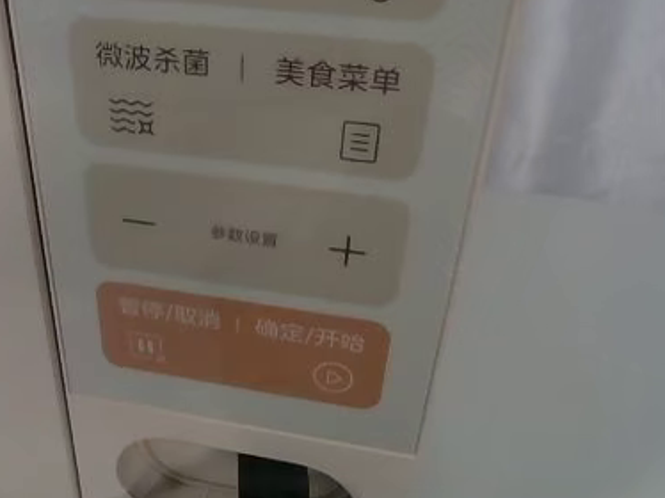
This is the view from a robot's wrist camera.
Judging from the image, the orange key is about 5.9 cm long.
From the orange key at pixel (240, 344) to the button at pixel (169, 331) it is 1.5 cm.
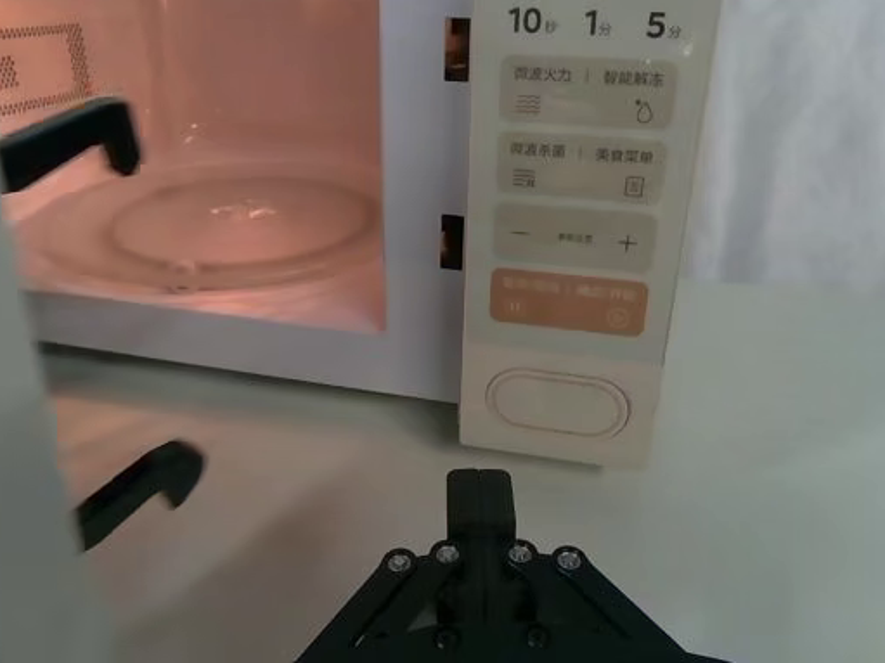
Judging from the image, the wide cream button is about 5.8 cm long.
